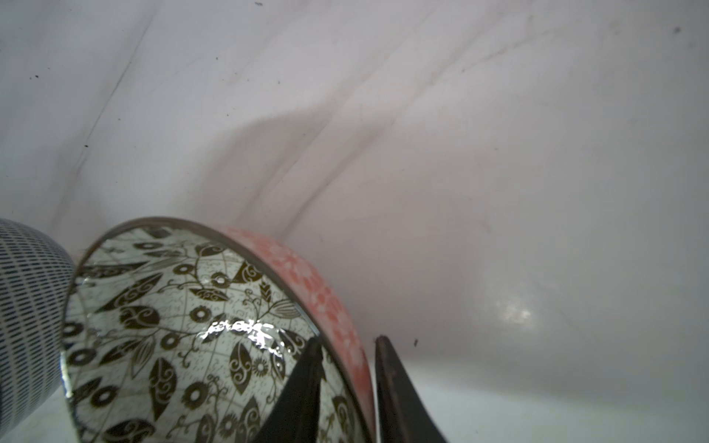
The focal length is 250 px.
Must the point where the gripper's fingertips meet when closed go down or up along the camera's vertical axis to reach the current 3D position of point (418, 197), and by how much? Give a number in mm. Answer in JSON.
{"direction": "up", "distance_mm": 55}

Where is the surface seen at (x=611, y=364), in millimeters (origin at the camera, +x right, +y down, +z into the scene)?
(92, 50, 85)

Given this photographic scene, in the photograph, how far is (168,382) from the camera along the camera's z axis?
112mm

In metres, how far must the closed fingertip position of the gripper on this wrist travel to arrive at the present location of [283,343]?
0.04

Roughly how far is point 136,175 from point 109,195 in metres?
0.03

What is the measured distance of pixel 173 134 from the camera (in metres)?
0.13

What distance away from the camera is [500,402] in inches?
3.90

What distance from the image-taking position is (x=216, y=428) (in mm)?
116

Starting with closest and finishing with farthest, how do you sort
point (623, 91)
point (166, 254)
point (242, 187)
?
1. point (623, 91)
2. point (166, 254)
3. point (242, 187)

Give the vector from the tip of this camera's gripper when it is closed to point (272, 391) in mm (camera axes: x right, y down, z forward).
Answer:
(-34, 32, 26)

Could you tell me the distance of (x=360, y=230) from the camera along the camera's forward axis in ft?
0.35

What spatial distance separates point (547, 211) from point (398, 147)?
55 mm

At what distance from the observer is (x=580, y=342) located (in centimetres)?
8.7

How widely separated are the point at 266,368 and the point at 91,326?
71 millimetres

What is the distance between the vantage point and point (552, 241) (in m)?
0.09

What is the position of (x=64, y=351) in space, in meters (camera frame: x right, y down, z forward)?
(-0.103, 0.049, 0.091)

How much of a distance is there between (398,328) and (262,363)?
70 mm

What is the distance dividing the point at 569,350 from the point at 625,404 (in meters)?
0.02

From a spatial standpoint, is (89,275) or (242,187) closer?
(89,275)

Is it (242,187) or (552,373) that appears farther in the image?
(242,187)

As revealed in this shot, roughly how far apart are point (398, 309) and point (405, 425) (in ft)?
0.17

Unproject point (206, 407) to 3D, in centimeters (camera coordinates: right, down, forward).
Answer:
(-6.5, 8.7, 11.7)

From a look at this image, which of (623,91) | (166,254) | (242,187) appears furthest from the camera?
(242,187)

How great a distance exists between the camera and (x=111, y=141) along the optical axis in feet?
0.49

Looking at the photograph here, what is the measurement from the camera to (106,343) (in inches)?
3.88

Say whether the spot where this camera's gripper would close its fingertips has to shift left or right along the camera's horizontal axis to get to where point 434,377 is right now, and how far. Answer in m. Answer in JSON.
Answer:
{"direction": "right", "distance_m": 0.040}
